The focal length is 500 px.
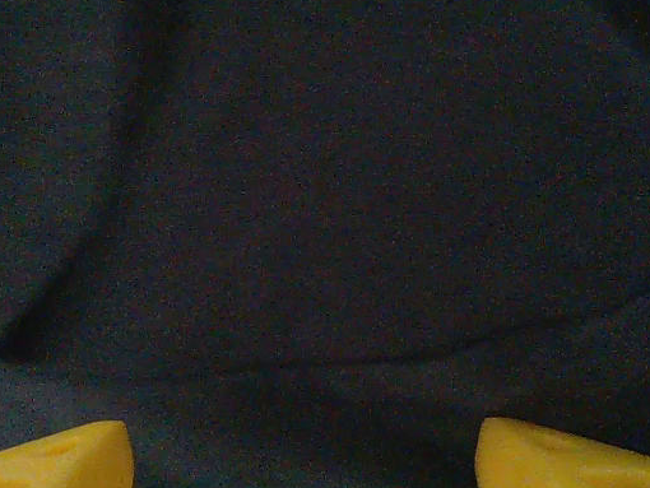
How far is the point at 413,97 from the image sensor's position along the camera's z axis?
0.095 metres

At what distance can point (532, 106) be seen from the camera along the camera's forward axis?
0.089 metres

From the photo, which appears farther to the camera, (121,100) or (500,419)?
(121,100)

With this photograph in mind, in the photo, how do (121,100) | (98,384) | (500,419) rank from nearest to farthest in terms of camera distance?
(500,419), (121,100), (98,384)

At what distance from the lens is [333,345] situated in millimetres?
107

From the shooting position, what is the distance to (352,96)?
3.88 inches

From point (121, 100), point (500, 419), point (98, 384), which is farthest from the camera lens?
point (98, 384)

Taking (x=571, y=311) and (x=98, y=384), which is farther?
(x=98, y=384)

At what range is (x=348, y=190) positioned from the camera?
102 millimetres

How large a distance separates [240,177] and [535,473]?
7.7cm

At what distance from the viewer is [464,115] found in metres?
0.093

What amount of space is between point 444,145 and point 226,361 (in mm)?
68

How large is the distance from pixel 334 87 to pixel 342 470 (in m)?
0.083

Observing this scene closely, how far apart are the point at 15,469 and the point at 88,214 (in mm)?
65

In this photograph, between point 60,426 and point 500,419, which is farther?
point 60,426

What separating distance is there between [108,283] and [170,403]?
34mm

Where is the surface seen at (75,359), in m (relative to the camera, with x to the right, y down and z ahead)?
(-0.068, 0.032, 0.132)

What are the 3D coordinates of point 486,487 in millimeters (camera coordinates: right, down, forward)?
(29, 44, 91)

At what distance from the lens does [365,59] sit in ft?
0.315

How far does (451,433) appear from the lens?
0.343 ft

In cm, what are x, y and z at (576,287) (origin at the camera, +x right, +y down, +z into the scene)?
(4.6, 0.8, 9.3)

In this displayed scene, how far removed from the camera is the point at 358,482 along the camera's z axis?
111mm

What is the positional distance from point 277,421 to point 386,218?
5.4 centimetres
